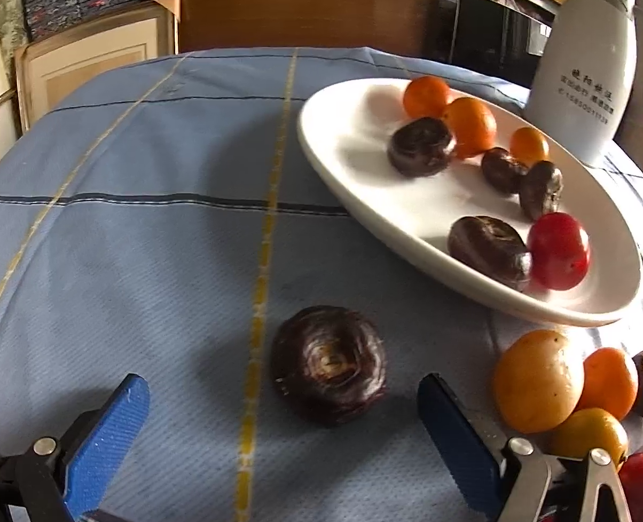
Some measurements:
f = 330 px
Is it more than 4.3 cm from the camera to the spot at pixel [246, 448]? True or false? true
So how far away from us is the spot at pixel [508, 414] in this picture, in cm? 10.3 cm
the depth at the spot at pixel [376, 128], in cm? 24.0 cm
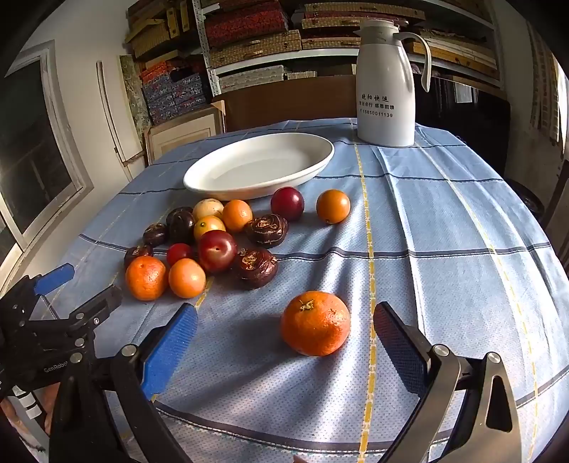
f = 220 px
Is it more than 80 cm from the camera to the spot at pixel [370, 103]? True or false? false
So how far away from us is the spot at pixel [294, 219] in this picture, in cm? 25.0 cm
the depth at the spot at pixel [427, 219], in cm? 22.3 cm
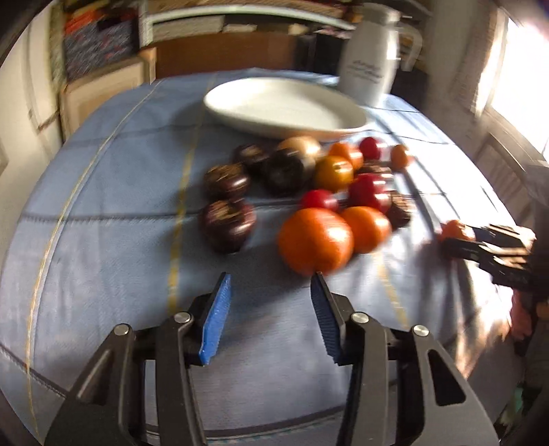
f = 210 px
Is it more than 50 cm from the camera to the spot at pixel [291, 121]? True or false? false
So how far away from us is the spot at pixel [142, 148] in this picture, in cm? 22.7 cm
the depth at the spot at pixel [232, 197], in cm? 17.0 cm
